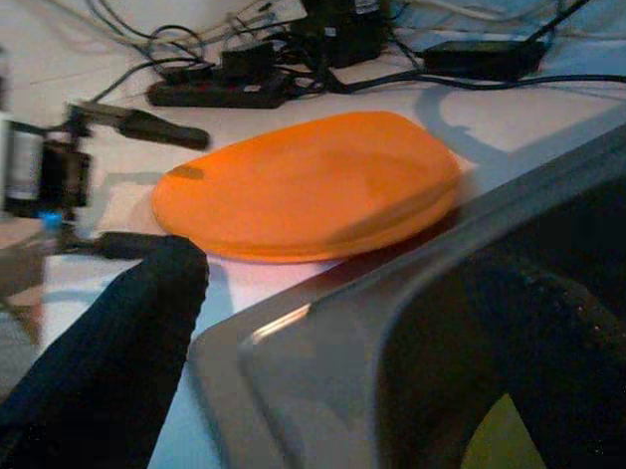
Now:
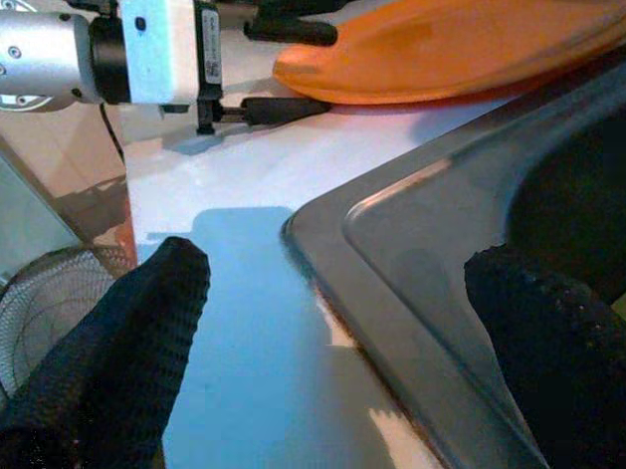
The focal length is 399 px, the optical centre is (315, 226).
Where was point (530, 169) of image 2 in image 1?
[404, 305]
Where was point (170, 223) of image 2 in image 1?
hidden
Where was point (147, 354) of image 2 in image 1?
on the gripper
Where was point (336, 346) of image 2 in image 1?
out of view
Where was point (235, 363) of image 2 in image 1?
out of view
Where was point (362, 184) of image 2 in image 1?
[260, 310]
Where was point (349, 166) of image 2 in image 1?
[254, 286]
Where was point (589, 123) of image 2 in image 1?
[456, 262]
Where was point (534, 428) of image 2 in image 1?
on the gripper
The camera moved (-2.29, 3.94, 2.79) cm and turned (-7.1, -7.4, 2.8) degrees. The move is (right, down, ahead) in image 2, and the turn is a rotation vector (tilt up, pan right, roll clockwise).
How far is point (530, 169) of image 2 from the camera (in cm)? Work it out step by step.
Match in image 1: (404, 305)
Lens distortion: small
Without the rotation = (404, 305) rotated by (7.1, 7.4, -2.8) degrees = (461, 251)
Shift in y = 251 - 169 = 82 px
Pixels from centre = 251 - 226 = 25 px
Depth = (focal length × move down - pixels from centre × move ahead) / shift = (399 × 3.94 - 25 × 2.79) / 82 = (1572.06 - 69.75) / 82 = 1502.31 / 82 = 18.3 cm
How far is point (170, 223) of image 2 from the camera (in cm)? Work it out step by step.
Match in image 1: hidden, so can't triangulate
Depth ≈ 22.8 cm
